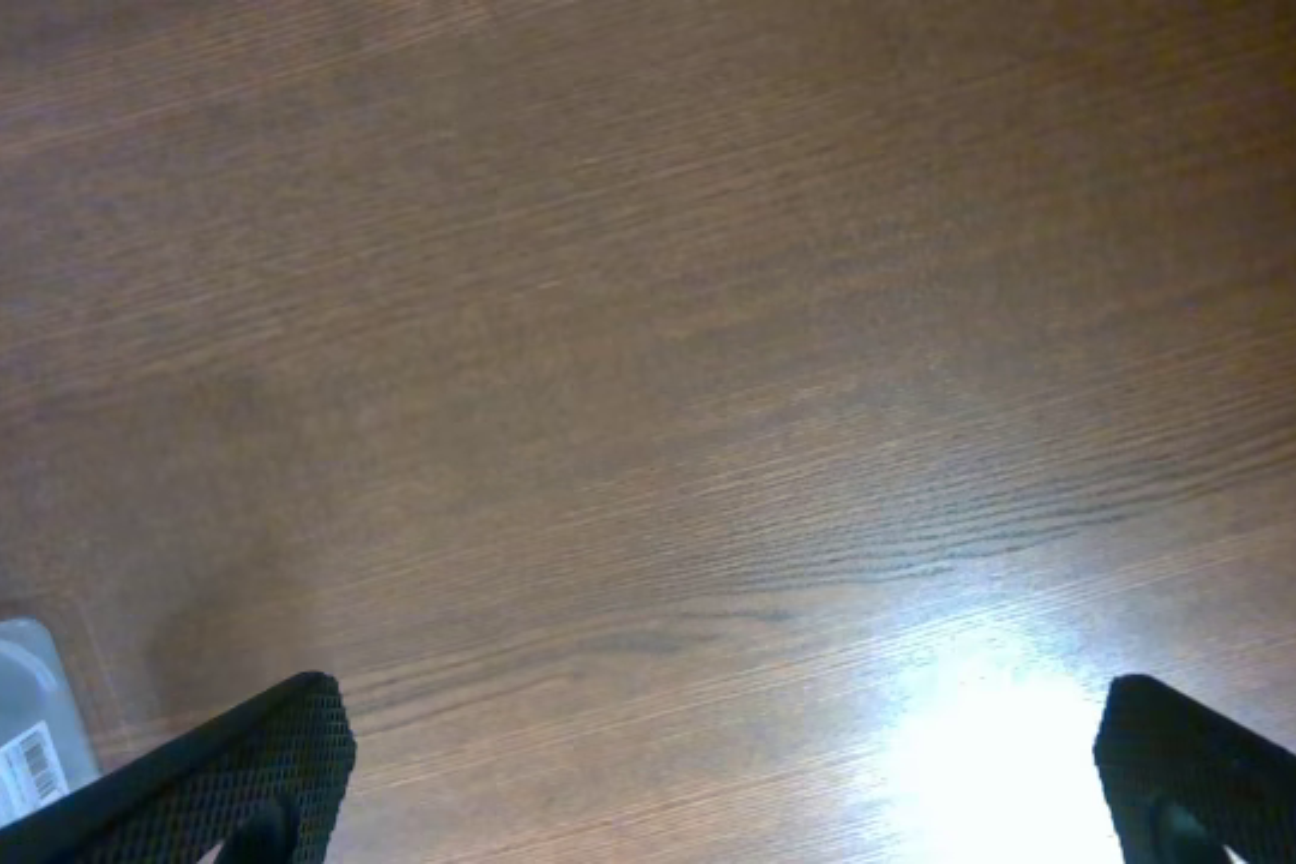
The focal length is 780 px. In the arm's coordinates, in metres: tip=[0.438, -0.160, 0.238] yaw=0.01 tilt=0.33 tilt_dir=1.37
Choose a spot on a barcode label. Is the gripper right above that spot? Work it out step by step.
Barcode label: pixel (15, 781)
Going straight down, the gripper lands at: (682, 449)
Error right in the image ≈ -0.258 m
Error up in the image ≈ -0.122 m
Image right, in the arm's axes = (cos(yaw), sin(yaw)) = (cos(0.01), sin(0.01)) = (1.000, 0.010)
Image up, in the arm's axes = (-sin(yaw), cos(yaw)) = (-0.010, 1.000)
Move = error right × image right + error up × image up = -0.258 × (1.000, 0.010) + (-0.122) × (-0.010, 1.000) = (-0.257, -0.125) m
New position = tip + move = (0.438, -0.160) + (-0.257, -0.125) = (0.181, -0.285) m
Distance to move = √((-0.257)² + (-0.125)²) = 0.286 m
Lined up (within 0.02 m)? 0.286 ≥ 0.02, so no
